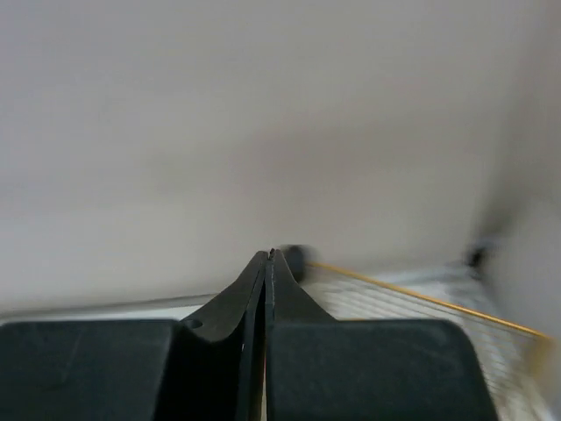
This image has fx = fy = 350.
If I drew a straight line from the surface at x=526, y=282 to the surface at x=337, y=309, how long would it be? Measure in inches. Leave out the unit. 11
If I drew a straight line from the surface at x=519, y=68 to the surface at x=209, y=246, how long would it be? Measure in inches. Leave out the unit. 19
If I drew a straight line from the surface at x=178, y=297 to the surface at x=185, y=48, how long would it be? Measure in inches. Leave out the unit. 17
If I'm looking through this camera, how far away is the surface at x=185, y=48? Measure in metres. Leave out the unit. 0.36
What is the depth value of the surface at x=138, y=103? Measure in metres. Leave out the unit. 0.40
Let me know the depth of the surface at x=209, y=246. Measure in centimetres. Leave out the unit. 56
